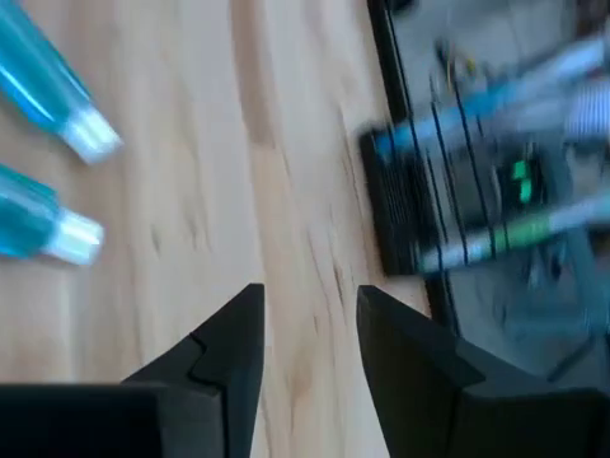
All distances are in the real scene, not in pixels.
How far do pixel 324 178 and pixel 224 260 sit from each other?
0.448ft

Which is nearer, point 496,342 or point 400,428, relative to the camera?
point 400,428

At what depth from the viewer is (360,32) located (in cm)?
47.7

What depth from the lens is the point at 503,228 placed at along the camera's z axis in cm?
38.1

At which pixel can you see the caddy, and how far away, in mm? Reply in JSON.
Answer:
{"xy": [464, 204], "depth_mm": 409}

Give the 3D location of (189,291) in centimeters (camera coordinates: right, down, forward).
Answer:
(-6.9, 3.8, 24.4)

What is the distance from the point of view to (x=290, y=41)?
0.38m

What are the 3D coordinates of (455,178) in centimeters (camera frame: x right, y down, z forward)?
(14.7, -4.9, 41.9)

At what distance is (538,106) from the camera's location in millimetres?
352

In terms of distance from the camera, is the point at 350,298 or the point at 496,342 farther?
the point at 496,342

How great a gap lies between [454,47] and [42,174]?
361.8cm

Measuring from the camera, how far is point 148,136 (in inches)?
9.68

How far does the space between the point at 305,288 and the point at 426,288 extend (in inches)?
7.37

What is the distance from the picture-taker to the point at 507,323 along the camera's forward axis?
284.1 centimetres

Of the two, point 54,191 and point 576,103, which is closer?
point 54,191

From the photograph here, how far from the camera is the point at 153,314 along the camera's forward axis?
22.4cm

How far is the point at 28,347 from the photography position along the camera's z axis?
0.18 meters

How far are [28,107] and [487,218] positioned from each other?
36.4cm
